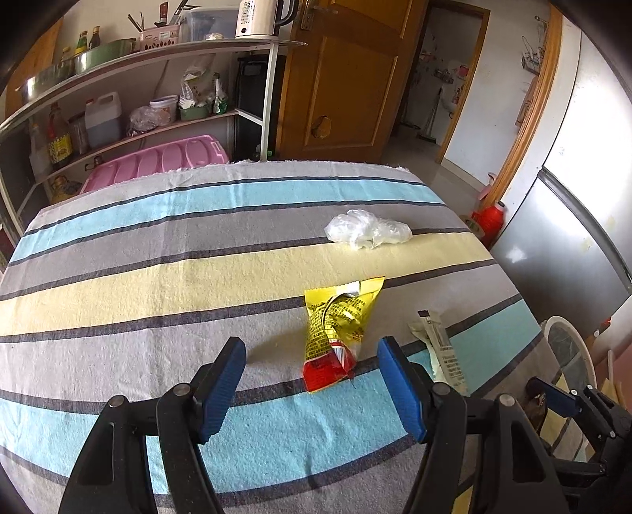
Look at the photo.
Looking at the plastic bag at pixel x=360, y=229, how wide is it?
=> 2.6 cm.
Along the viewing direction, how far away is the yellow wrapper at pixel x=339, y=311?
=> 12.3 cm.
